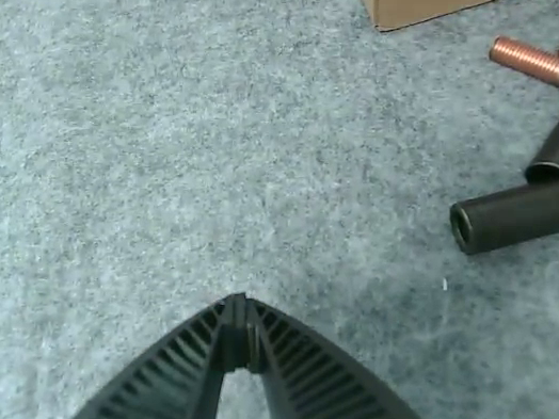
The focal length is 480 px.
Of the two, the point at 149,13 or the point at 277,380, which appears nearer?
the point at 277,380

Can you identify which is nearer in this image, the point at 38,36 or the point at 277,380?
the point at 277,380

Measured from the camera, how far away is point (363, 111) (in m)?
0.20

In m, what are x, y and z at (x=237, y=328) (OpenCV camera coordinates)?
(-0.010, 0.029, 0.114)

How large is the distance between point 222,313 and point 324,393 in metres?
0.04

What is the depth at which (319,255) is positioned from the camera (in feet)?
0.56

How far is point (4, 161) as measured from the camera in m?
0.21

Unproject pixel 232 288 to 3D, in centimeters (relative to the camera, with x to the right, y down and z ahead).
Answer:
(-1.7, 2.8, 17.1)

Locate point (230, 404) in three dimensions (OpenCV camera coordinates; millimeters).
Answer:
(-16, 63, 153)

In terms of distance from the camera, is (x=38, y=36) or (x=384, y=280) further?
(x=38, y=36)

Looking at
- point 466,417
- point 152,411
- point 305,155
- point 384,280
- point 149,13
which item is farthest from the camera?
point 149,13

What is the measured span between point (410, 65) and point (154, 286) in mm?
136

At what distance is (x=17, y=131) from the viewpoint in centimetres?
22.2

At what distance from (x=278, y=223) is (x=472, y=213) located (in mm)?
67

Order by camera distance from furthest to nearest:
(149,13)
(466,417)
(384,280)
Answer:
(149,13) > (384,280) > (466,417)

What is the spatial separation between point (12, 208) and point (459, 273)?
0.18 metres

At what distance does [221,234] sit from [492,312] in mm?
97

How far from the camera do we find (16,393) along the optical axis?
6.55 inches

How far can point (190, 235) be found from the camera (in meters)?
0.18

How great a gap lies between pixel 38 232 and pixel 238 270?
0.09 meters

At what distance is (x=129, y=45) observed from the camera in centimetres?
23.6

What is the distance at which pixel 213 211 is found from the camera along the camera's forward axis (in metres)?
0.19

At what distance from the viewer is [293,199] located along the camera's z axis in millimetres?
183
